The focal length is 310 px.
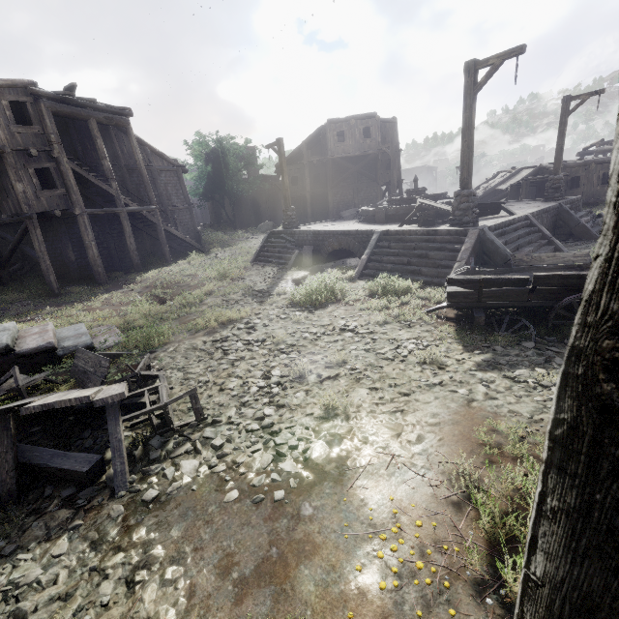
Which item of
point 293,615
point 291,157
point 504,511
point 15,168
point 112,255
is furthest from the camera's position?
point 291,157

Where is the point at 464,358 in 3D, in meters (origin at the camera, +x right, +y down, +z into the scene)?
(2.81, 0.88, 5.60)

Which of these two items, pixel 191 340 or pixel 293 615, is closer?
pixel 293 615

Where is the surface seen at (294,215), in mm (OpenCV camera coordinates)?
(-861, -5418, 17781)

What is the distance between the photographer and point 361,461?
3.73 meters

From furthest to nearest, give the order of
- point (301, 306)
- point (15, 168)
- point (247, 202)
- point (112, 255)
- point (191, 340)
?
point (247, 202)
point (112, 255)
point (15, 168)
point (301, 306)
point (191, 340)

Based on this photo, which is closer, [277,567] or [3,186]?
[277,567]

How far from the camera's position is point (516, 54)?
27.2 ft

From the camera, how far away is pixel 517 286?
6.26 m

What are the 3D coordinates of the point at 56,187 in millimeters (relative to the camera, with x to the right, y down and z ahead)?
(-12807, -6195, 15672)

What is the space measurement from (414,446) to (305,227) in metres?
16.1

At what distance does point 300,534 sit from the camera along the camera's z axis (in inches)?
118

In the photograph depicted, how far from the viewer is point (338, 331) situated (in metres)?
7.38

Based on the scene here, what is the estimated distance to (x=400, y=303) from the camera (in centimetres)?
876

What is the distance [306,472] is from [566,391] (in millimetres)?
3495

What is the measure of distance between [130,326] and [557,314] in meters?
11.3

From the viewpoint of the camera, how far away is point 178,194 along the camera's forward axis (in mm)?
24719

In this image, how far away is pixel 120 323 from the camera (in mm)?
9852

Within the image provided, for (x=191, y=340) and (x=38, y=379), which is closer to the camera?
(x=38, y=379)

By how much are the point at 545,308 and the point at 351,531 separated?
6.03 m

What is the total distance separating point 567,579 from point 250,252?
21.5 metres

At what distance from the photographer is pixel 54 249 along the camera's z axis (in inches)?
722

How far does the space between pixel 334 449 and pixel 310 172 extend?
3358 cm
